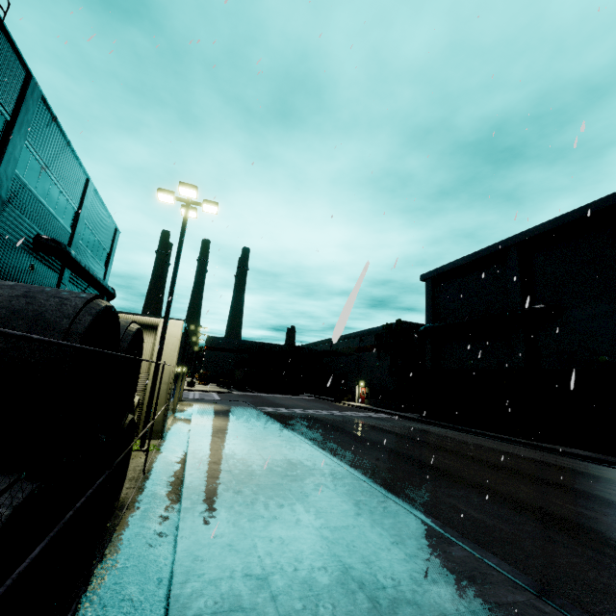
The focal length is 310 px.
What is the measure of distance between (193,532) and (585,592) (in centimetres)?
668

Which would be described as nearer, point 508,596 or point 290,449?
point 508,596

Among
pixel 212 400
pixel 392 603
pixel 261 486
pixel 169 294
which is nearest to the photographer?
pixel 392 603

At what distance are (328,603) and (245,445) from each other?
914cm

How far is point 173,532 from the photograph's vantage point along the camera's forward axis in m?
6.00

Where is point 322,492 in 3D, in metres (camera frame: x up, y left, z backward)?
(-4.75, -0.38, -7.94)

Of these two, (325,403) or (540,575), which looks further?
(325,403)

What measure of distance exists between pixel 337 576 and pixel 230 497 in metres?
3.42

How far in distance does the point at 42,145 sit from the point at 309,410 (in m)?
28.2

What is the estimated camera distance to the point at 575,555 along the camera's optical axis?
632 centimetres

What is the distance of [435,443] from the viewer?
60.5 ft

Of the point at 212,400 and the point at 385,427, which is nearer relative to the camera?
the point at 385,427

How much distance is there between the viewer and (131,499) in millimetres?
6777

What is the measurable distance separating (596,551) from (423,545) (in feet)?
13.9

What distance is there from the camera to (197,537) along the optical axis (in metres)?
5.28

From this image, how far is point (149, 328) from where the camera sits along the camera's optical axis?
13594 mm

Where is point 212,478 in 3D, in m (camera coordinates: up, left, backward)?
(-4.56, 2.56, -8.23)

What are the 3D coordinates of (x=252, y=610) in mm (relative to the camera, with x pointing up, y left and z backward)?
(-3682, 673, -3746)

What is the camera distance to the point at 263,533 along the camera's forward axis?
18.4ft

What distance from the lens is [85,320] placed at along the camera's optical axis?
3203 millimetres

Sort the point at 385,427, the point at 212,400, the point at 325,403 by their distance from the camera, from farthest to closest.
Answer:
the point at 325,403 → the point at 212,400 → the point at 385,427

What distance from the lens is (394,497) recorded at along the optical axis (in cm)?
796

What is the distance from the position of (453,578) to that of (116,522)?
19.6ft
